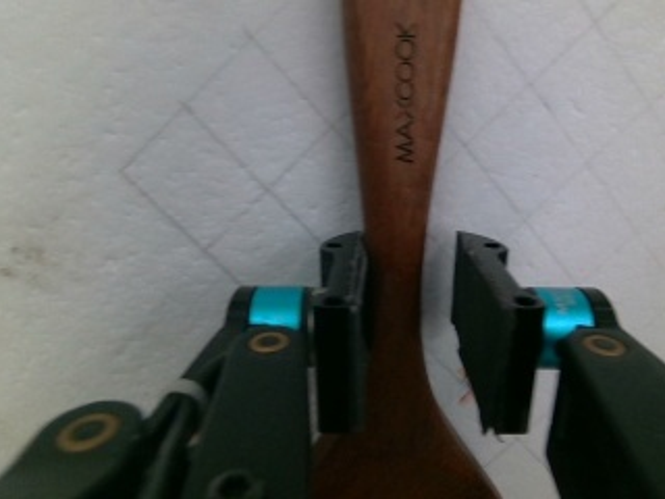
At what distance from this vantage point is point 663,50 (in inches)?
3.83

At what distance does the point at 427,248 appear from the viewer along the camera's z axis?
0.349 ft

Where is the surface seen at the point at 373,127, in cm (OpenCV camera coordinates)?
(0.7, -2.1, 7.7)

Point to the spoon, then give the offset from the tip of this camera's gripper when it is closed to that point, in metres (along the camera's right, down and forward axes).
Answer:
(404, 165), offset (-0.006, -0.022, -0.034)

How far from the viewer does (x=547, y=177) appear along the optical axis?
0.10 meters

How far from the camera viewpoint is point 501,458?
123 mm

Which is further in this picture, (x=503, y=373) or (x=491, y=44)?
(x=491, y=44)

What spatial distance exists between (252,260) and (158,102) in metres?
0.04

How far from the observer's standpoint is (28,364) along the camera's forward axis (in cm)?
10.8

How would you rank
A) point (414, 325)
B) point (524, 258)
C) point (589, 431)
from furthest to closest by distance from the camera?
point (524, 258) → point (414, 325) → point (589, 431)

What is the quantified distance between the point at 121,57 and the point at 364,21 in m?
0.05

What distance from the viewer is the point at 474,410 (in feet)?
0.39

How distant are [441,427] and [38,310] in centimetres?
9.2

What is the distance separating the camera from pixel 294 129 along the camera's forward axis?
0.10 meters

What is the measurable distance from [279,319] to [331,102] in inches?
1.96

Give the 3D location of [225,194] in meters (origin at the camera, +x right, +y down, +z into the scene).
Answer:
(-0.023, -0.012, 0.101)

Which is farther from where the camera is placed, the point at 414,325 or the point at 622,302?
the point at 622,302

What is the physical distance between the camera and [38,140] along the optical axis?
0.10 meters
